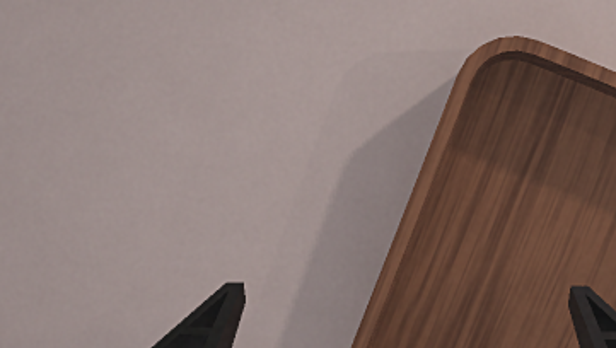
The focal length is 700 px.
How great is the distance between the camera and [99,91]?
316 mm

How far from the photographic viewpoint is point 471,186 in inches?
10.72

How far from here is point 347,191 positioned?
288mm

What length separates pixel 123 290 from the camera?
0.315 metres

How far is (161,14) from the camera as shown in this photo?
308 millimetres

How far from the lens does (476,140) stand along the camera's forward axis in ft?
0.890

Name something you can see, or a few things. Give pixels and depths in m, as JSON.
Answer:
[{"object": "tray", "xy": [529, 231], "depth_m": 0.267}]

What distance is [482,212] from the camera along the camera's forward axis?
271 mm

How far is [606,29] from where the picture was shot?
0.853ft
